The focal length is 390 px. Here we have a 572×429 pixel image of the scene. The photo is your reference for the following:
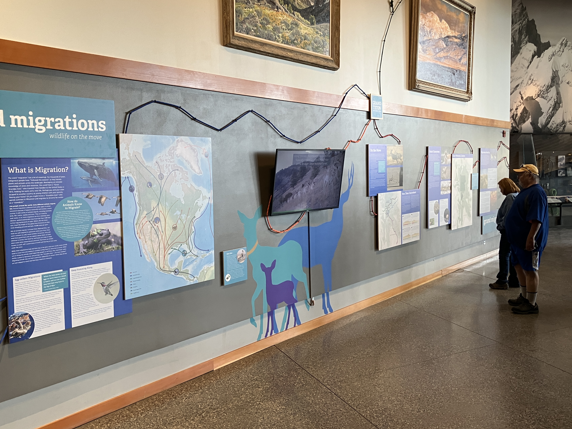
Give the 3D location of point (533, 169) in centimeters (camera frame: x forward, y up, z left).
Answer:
(429, 49, -271)

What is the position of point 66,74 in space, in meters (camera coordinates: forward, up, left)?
(2.34, 0.87, 1.37)

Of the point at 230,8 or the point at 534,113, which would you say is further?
the point at 534,113

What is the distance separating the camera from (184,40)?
9.44 feet

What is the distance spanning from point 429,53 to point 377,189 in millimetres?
2174

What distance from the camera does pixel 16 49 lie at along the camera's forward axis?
7.01 feet

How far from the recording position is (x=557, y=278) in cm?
577

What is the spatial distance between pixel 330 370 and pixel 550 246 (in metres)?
7.02

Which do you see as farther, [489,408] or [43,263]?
[489,408]

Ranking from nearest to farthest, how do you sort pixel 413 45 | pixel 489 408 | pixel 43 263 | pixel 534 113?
pixel 43 263
pixel 489 408
pixel 413 45
pixel 534 113

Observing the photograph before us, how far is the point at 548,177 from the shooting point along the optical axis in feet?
35.2

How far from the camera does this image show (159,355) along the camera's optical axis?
9.57ft

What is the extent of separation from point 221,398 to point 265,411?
36 cm

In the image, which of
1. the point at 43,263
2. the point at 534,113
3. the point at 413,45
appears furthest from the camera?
the point at 534,113

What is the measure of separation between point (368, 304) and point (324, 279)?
948mm

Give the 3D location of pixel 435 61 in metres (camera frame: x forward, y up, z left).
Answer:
(5.38, 2.14, -2.08)

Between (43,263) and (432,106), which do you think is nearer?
(43,263)

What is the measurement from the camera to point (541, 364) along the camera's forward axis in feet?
10.8

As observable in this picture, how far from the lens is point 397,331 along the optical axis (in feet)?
13.1

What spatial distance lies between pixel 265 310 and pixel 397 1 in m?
4.06

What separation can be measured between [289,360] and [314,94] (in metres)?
2.53

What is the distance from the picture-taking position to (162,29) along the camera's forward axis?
9.03 feet

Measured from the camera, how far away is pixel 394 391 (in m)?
2.92
